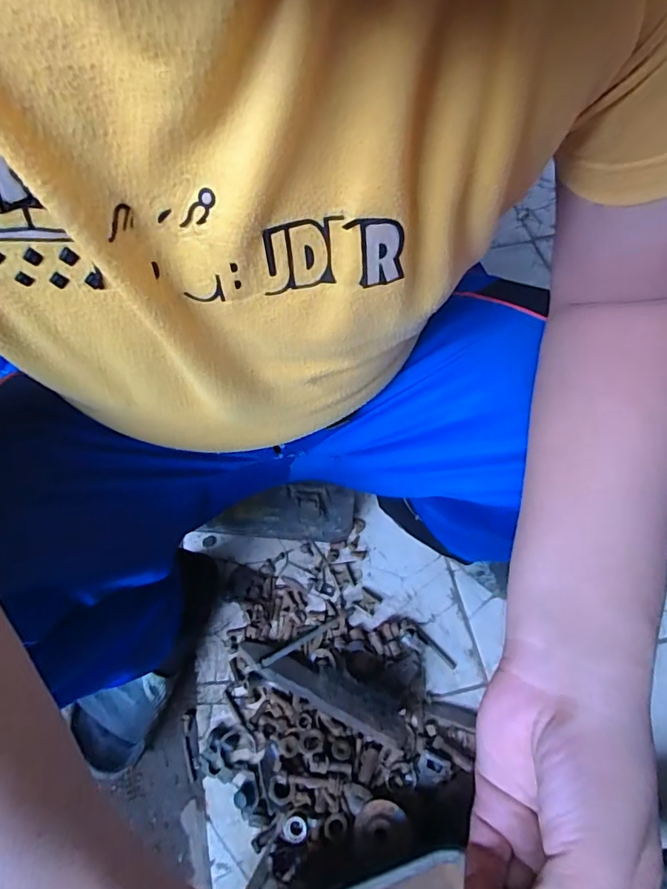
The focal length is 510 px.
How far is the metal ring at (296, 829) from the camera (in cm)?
61.8
